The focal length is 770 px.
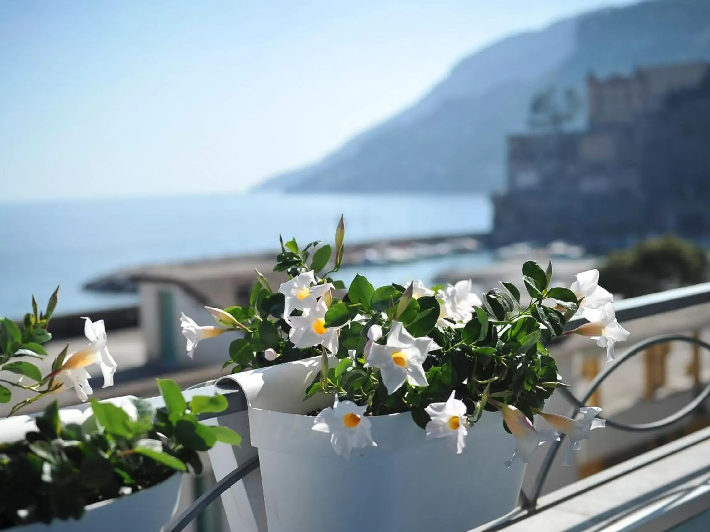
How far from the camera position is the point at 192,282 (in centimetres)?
1476

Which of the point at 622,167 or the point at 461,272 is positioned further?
the point at 622,167

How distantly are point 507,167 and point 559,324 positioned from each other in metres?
56.6

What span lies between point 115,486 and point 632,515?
0.96m

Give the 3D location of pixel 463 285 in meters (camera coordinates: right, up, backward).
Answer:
(0.11, -0.02, -0.81)

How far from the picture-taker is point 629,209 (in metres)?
56.4

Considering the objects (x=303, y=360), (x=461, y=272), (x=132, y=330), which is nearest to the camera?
(x=303, y=360)

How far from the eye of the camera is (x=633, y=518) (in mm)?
1215

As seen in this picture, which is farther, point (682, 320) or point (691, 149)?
point (691, 149)

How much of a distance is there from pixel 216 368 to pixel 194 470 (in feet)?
39.3

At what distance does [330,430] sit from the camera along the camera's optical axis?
2.03 feet

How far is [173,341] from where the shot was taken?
1551cm

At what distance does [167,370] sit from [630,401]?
32.1 feet

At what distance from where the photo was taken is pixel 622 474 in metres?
1.48

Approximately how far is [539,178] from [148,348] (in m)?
43.4

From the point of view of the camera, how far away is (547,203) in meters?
53.9

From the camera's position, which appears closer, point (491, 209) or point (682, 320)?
point (682, 320)

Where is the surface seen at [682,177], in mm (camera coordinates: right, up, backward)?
(22900, 6187, -55030)

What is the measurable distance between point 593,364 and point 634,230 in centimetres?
5156

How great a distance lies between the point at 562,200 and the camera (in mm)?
53958

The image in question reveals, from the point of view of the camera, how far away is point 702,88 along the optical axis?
5314 cm

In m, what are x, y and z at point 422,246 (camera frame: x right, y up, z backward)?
(5.29, 1.57, -61.30)

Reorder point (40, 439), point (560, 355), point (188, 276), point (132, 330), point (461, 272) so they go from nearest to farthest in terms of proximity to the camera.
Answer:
point (40, 439)
point (560, 355)
point (188, 276)
point (132, 330)
point (461, 272)
